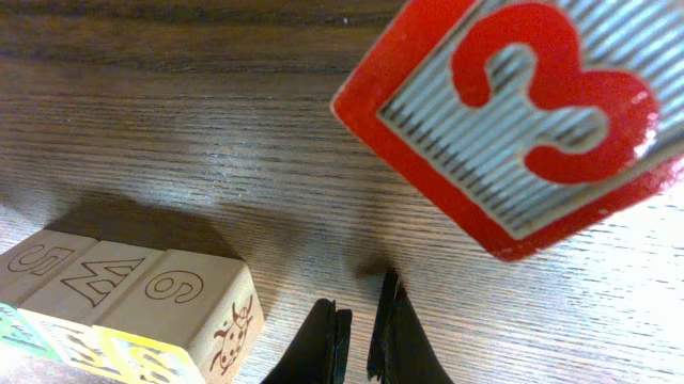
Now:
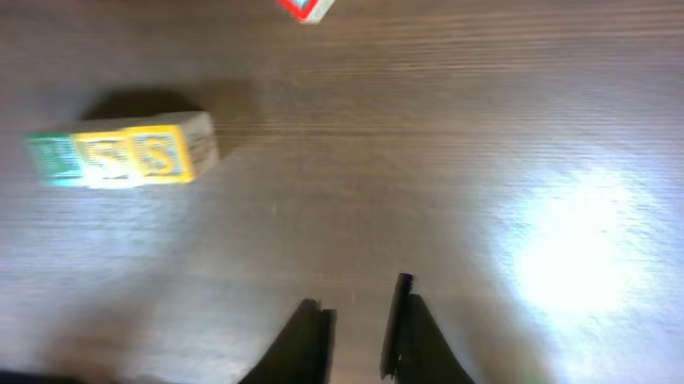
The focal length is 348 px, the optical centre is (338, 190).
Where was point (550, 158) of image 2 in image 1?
out of view
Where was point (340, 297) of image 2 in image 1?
out of view
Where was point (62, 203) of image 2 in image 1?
hidden
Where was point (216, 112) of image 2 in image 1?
[256, 263]
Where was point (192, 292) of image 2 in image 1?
out of view
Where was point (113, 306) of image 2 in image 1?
out of view
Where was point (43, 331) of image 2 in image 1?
out of view
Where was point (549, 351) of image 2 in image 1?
out of view
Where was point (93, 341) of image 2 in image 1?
out of view
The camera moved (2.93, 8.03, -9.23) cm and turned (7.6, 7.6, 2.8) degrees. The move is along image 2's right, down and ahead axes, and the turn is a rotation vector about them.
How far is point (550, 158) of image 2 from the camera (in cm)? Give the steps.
In image 1: out of view, so can't triangulate
Depth ≈ 17.4 cm
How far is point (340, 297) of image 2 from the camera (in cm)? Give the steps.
In image 1: out of view, so can't triangulate
Depth ≈ 23.5 cm
